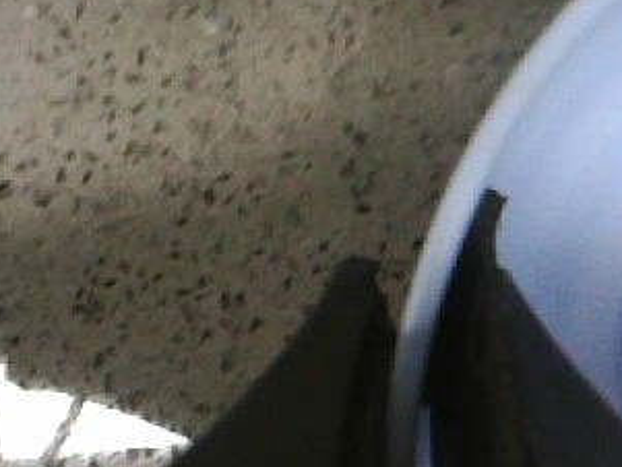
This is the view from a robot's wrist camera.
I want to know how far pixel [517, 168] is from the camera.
5.5 inches
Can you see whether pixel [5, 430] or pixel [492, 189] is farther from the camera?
pixel [5, 430]
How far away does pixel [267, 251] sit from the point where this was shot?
6.2 inches
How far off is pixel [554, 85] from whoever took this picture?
5.2 inches
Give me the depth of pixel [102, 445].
6.3 inches
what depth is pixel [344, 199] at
6.1 inches
